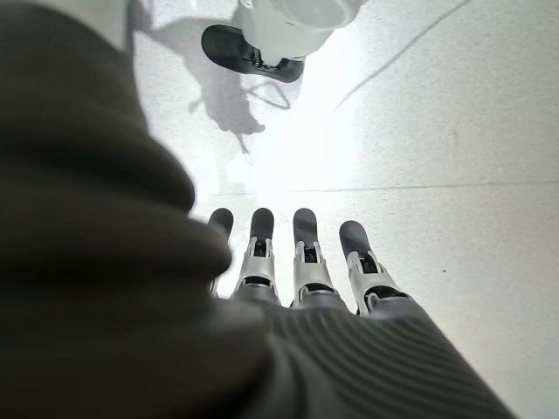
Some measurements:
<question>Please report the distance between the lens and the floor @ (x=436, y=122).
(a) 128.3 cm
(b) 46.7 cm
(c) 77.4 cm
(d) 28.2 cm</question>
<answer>b</answer>
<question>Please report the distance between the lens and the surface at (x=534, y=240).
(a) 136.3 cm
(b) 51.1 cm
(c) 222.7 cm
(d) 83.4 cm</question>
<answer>b</answer>
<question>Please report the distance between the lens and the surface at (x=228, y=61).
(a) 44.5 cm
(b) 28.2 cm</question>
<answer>a</answer>
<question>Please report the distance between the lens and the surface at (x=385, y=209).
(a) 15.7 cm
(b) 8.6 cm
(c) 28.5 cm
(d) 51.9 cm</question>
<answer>d</answer>
